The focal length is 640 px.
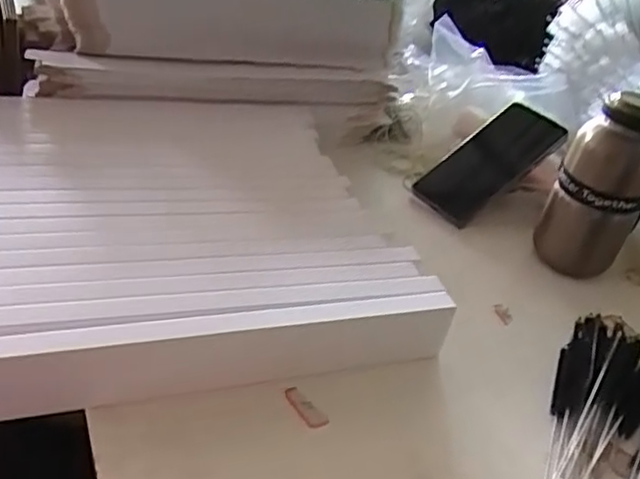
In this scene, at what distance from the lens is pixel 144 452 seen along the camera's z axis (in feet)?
1.258

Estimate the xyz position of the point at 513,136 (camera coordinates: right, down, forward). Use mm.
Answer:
(200, -106, 658)

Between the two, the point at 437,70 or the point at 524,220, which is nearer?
the point at 524,220

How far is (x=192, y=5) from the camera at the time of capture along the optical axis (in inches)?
28.64

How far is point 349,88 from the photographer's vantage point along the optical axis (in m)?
0.690

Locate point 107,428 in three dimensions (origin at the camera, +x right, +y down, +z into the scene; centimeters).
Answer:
(-12.8, 11.4, 38.4)

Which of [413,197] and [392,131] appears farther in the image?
[392,131]

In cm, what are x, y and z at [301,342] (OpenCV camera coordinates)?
(-1.2, 6.8, 42.2)

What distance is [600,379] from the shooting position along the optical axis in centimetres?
44.5

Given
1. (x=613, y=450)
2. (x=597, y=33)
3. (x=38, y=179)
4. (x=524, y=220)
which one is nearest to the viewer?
(x=613, y=450)

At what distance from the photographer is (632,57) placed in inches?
26.05

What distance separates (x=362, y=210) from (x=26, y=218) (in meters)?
0.259

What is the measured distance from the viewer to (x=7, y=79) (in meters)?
0.645

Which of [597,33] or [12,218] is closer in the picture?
[12,218]

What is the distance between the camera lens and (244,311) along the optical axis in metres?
0.413

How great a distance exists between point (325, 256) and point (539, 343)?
0.725 ft

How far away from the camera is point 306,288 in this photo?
1.449ft

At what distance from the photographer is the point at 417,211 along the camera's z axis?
0.650m

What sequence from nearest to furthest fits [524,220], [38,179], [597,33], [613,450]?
[613,450] < [38,179] < [524,220] < [597,33]

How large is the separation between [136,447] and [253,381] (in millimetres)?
85

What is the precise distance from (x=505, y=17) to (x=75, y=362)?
783 millimetres

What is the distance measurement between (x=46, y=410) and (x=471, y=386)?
1.133 feet

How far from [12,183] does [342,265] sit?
0.260 metres
